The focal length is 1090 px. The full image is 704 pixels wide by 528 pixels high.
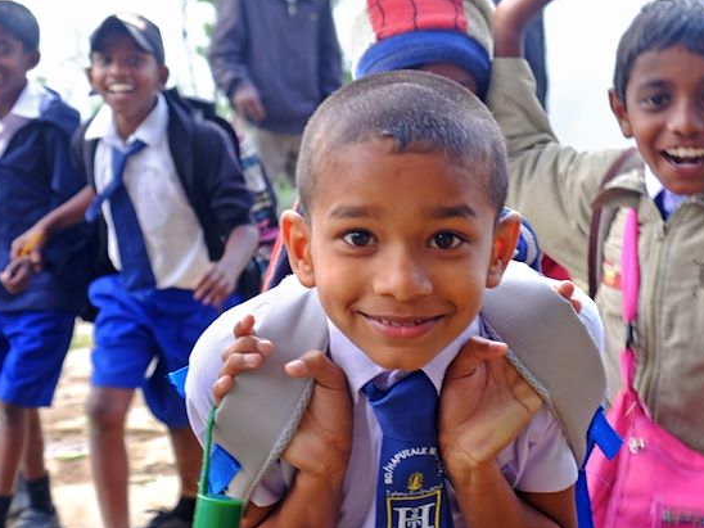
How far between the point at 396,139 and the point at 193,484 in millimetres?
2364

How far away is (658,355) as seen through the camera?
6.73 feet

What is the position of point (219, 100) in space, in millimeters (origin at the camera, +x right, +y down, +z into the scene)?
(-1104, -1359, 9150)

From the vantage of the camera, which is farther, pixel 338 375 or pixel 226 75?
pixel 226 75

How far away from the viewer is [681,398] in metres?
2.02

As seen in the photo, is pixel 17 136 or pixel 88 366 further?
pixel 88 366

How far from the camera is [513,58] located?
2429 millimetres

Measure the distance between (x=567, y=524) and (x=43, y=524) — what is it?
2413mm

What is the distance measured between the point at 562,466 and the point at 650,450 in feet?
1.32

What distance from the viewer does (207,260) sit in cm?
324

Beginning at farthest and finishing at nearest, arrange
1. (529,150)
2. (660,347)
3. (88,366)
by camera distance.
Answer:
(88,366)
(529,150)
(660,347)

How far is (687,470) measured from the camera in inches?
72.0

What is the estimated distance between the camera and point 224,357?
1.42 meters

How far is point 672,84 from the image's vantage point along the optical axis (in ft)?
6.63

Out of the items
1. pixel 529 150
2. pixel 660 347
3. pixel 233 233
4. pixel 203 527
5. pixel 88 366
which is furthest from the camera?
pixel 88 366

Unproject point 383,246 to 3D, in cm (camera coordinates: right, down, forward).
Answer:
(4, -2, 131)

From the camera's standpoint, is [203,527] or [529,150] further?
[529,150]

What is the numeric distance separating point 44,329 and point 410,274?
241 cm

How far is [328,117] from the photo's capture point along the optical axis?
4.60 feet

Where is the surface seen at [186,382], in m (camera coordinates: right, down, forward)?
(-0.23, 0.16, 1.51)

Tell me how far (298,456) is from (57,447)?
11.5ft

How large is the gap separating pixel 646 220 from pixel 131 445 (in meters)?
3.15

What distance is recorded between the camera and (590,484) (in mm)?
1895
